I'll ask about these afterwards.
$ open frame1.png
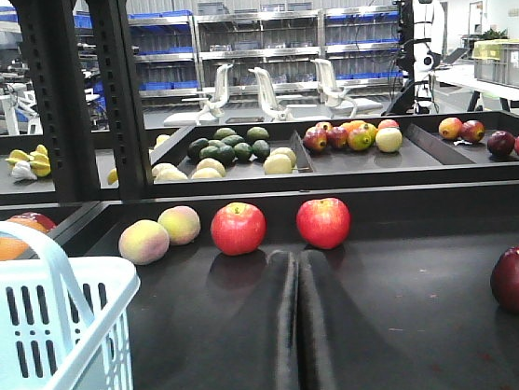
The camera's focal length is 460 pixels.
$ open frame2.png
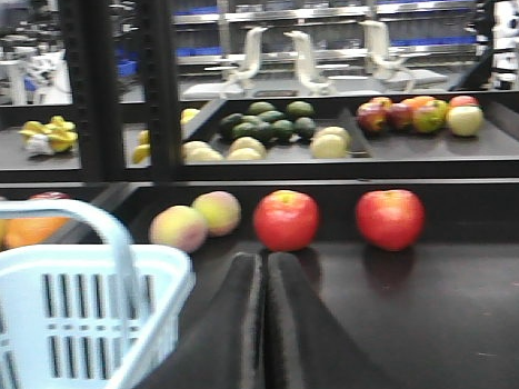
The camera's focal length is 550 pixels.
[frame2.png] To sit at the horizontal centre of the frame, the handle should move right.
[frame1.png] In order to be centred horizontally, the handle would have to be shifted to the right.
